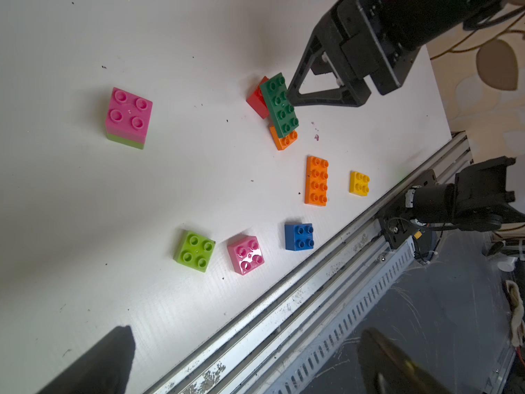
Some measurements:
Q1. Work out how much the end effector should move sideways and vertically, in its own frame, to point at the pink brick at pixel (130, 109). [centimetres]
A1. left by 9.7 cm, up by 6.9 cm

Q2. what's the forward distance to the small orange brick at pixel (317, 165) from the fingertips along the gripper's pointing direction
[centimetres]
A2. 25.4 cm

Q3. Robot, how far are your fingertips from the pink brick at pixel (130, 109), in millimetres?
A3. 190 mm

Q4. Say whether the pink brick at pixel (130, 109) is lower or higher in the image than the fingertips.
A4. higher

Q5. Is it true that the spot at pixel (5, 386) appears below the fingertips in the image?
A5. yes

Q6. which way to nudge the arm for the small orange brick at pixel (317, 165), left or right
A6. right

